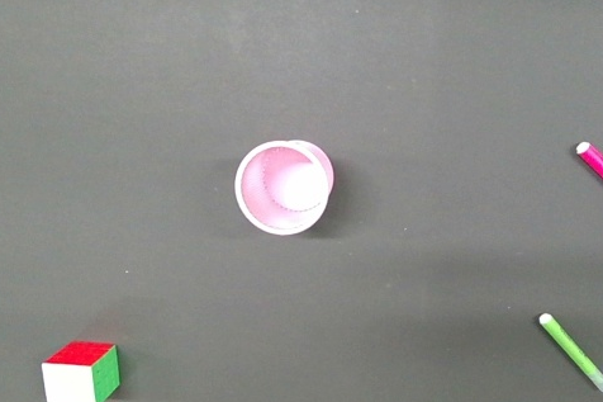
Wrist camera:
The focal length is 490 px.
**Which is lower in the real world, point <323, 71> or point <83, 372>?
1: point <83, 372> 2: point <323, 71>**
2

